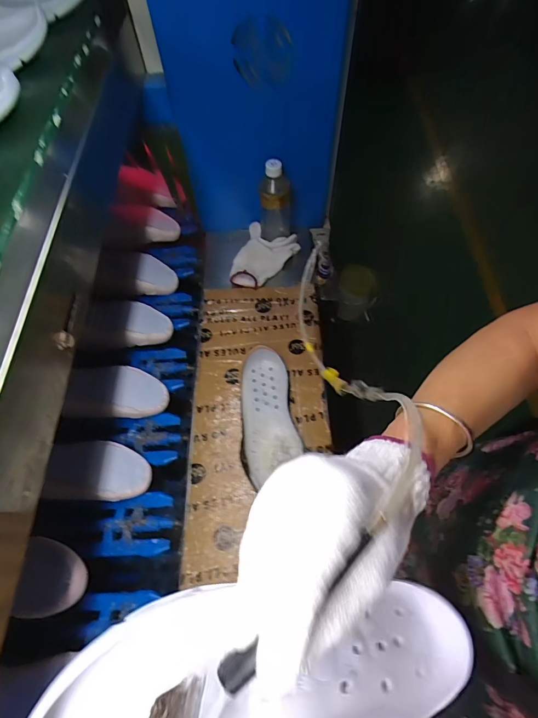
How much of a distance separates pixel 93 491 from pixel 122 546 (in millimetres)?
98

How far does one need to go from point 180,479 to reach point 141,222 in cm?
56.0

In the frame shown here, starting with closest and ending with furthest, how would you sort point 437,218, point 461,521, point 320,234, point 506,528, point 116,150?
point 506,528, point 461,521, point 116,150, point 320,234, point 437,218

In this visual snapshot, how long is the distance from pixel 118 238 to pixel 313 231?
42.2 centimetres

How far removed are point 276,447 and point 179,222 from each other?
0.583 meters

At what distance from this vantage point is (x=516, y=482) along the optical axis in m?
0.351

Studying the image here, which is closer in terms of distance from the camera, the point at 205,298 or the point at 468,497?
the point at 468,497

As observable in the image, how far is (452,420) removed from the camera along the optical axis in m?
0.287

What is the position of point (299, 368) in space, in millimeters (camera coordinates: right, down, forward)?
(56, 17, 700)

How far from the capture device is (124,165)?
2.450 feet

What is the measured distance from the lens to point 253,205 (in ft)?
2.692

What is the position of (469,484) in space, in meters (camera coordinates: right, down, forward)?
(0.218, 0.136, 0.414)

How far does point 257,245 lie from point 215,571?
59.5cm

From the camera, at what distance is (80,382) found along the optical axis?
24.83 inches

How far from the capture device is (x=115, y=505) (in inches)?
24.79

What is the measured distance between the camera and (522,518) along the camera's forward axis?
12.41 inches

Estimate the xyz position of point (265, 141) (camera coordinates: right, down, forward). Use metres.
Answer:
(-0.006, -0.378, 0.661)

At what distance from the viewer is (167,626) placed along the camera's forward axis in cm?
20.7

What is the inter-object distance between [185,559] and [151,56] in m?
0.748

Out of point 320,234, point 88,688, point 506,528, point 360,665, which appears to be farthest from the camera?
point 320,234

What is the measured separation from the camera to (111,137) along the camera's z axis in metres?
0.691

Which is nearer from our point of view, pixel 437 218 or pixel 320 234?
pixel 320 234

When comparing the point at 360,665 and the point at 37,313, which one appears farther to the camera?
the point at 37,313
